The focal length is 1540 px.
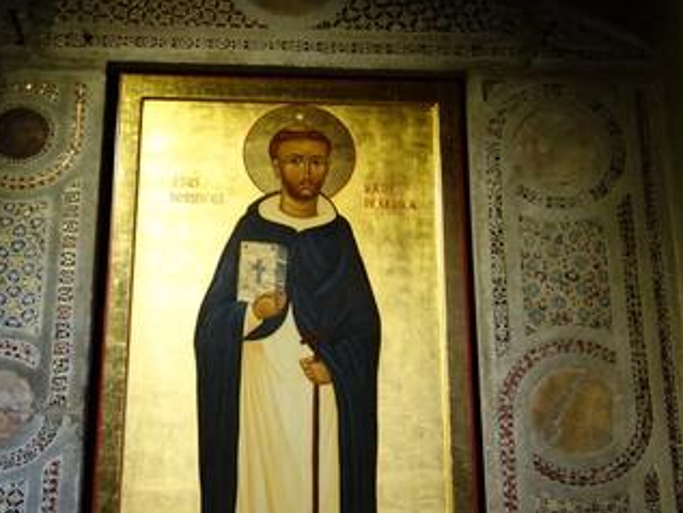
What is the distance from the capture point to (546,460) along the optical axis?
439 centimetres

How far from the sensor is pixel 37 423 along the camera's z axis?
4314 millimetres

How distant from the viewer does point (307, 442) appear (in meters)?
4.37

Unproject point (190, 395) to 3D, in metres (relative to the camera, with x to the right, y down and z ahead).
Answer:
(-0.43, 0.40, 4.40)

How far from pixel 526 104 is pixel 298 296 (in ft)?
3.23

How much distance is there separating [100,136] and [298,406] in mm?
1045

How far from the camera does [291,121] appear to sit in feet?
15.7

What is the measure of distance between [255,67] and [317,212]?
52 centimetres

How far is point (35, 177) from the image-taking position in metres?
4.64

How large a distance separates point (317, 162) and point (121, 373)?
91 cm

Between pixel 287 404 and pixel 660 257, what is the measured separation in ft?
4.00

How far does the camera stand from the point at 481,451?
439 centimetres

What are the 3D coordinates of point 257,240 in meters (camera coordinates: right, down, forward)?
(-0.25, -0.05, 4.62)

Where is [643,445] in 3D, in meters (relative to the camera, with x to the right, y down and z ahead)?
(0.86, 0.54, 4.44)

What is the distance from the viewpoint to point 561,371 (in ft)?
14.8

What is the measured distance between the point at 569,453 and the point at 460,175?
92 cm

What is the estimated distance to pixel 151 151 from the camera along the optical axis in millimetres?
4706

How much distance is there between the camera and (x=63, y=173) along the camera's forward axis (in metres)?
4.65
